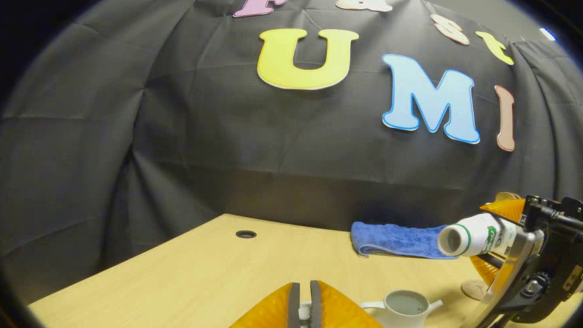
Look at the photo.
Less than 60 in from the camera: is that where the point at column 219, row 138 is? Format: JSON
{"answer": true}
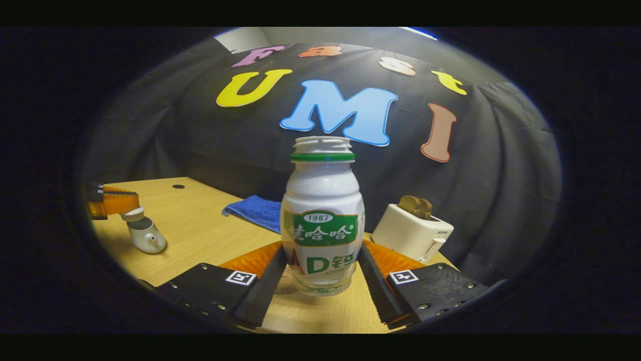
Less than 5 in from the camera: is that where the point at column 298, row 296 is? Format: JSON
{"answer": false}
